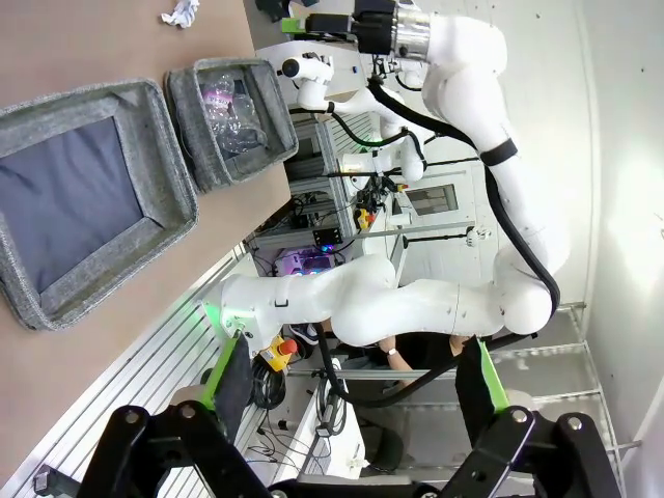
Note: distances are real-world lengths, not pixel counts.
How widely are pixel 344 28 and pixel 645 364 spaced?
2719mm

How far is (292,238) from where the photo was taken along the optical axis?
202.1 centimetres

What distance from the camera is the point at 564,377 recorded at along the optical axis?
2.645 meters

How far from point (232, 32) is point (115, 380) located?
0.754 m

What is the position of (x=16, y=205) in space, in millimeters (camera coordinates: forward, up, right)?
(301, 52, -348)

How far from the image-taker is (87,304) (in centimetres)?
33.1

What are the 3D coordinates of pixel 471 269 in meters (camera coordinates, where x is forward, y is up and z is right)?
(2.959, -0.123, 1.107)

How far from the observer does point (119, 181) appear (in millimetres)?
451

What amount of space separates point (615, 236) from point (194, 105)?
110.75 inches

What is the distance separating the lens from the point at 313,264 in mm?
2638

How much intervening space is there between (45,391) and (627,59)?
9.204 ft

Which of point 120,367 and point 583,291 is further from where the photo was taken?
point 583,291

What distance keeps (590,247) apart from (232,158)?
294.1 centimetres

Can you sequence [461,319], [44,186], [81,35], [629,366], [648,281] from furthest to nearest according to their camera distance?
1. [629,366]
2. [648,281]
3. [461,319]
4. [81,35]
5. [44,186]

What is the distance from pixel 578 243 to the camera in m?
2.595

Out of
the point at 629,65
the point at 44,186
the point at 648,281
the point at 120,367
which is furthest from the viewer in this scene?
the point at 648,281

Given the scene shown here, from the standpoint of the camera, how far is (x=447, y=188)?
257.2 cm

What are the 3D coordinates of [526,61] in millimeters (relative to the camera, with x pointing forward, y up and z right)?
(2102, 1306, 1291)

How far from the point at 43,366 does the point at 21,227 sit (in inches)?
6.19

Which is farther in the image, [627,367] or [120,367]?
[627,367]

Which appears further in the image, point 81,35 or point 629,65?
point 629,65

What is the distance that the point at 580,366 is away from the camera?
2660 millimetres

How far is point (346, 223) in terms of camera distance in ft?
6.315
